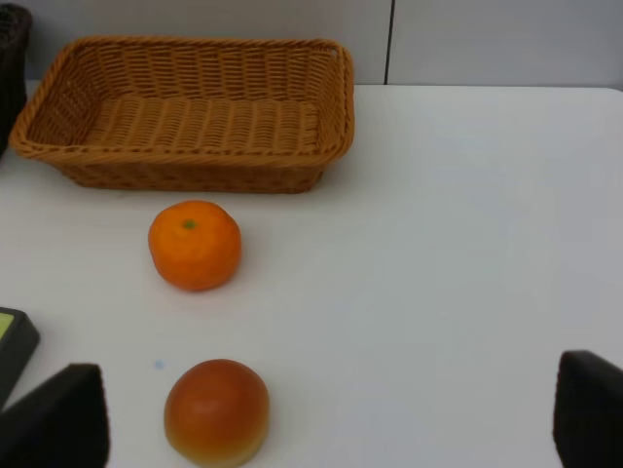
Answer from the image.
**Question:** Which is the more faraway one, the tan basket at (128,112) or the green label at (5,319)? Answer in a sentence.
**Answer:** Of the tan basket at (128,112) and the green label at (5,319), the one with the larger depth is the tan basket.

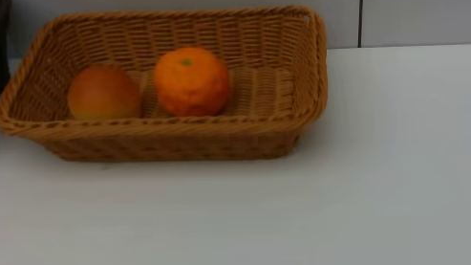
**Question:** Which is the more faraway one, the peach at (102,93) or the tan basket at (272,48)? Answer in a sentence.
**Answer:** Of the peach at (102,93) and the tan basket at (272,48), the one with the larger depth is the tan basket.

